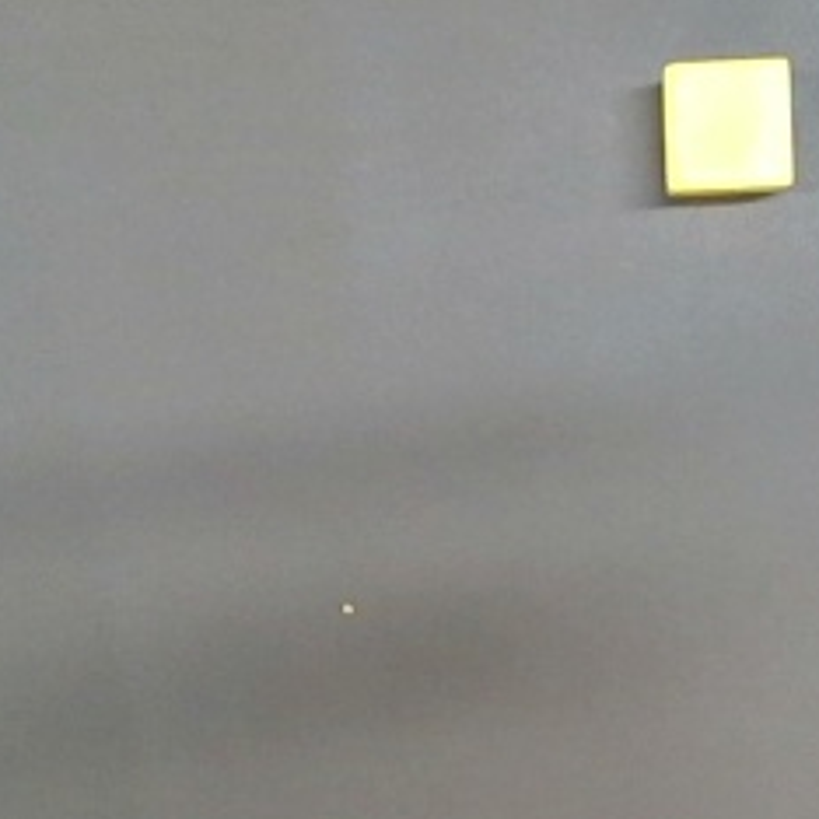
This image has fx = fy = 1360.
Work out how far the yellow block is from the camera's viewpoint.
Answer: About 0.537 meters
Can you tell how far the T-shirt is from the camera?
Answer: Not visible
